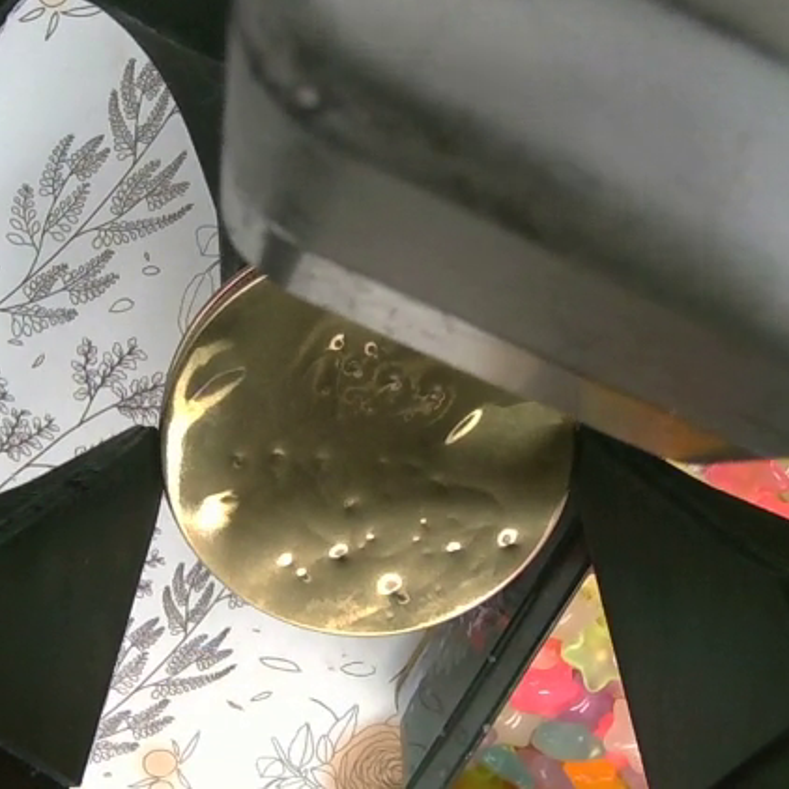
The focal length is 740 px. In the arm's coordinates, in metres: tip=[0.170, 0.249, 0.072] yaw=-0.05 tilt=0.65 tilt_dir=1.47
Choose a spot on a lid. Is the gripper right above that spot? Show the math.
Lid: at (356, 472)
Going straight down, the gripper lands at: (367, 442)
Error right in the image: about -0.003 m
Error up in the image: about -0.004 m
Image right, in the arm's axes = (cos(yaw), sin(yaw)) = (cos(-0.05), sin(-0.05)) = (0.999, -0.050)
Image up, in the arm's axes = (-sin(yaw), cos(yaw)) = (0.050, 0.999)
Move = error right * image right + error up * image up = -0.003 * (0.999, -0.050) + (-0.004) * (0.050, 0.999) = (-0.003, -0.004) m
Target = tip + move = (0.170, 0.249) + (-0.003, -0.004) = (0.167, 0.245) m
Distance to move = sqrt((-0.003)^2 + (-0.004)^2) = 0.005 m
Lined up (within 0.02 m)? 0.005 < 0.02, so yes
